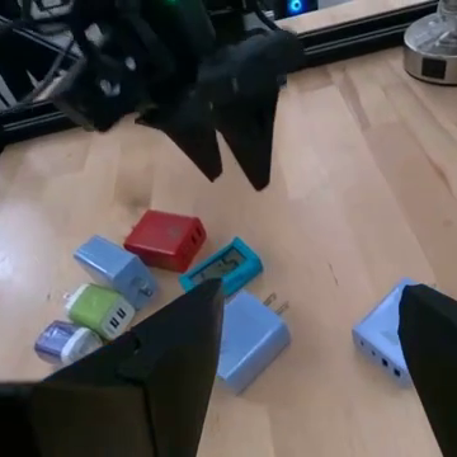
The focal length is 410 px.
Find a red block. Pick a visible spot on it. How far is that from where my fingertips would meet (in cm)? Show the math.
Where the fingertips would meet: pixel (314, 295), depth ≈ 10.9 cm
Red block: pixel (165, 240), depth ≈ 35.4 cm
Ahead = object depth - fingertip depth = 35.4 - 10.9 = 24.5 cm
Right of the fingertips ≈ -10.4 cm
Down from the fingertips ≈ -0.6 cm
Total distance = √(ahead² + right² + down²) = √(24.5² + (-10.4)² + (-0.6)²) = 26.6 cm
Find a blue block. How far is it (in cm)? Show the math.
Pixel: (117, 271)
Opposite edges: (81, 246), (153, 294)
Size in the image = √((153 - 81)² + (294 - 246)²) = 87 px
Physical size ≈ 7.0 cm
Depth = focal length × physical size / size in the image = 410 × 7.0 / 87 = 33.0 cm
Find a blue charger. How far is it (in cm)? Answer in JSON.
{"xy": [376, 340], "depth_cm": 25.9}
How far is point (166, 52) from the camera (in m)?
0.246
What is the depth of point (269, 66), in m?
0.216
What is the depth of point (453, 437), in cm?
7.9
